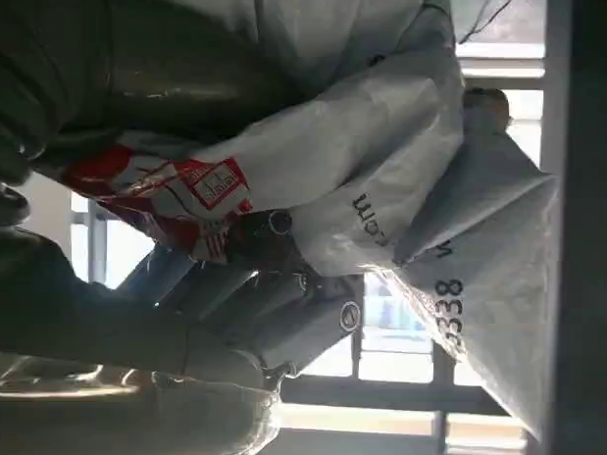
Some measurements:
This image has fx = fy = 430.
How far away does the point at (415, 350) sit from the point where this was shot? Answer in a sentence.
The camera is 48.1 inches from the point at (415, 350).
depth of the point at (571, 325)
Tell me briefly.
9.7 inches or so.
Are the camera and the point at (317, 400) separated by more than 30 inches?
Yes
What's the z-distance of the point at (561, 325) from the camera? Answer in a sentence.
It's 9.7 inches away.
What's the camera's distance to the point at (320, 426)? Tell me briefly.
47.8 inches from the camera.
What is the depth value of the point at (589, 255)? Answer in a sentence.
It's roughly 9.6 inches from the lens.
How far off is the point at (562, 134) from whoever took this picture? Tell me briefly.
Roughly 9.8 inches from the viewpoint.
